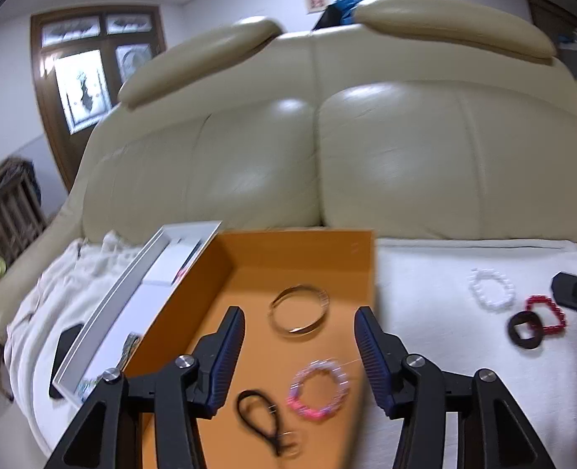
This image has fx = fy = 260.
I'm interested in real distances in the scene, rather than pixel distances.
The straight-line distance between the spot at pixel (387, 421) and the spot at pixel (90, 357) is 369 millimeters.
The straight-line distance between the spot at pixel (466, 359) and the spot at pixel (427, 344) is 42 millimeters.
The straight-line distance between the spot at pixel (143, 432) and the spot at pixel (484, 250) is 469 millimeters.
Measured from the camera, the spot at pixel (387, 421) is 151 millimeters away.
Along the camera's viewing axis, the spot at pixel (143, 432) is 167 millimeters out.
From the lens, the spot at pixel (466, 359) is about 170 millimeters away.
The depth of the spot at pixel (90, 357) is 246 millimeters.
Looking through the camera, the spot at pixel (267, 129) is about 427 millimeters away.
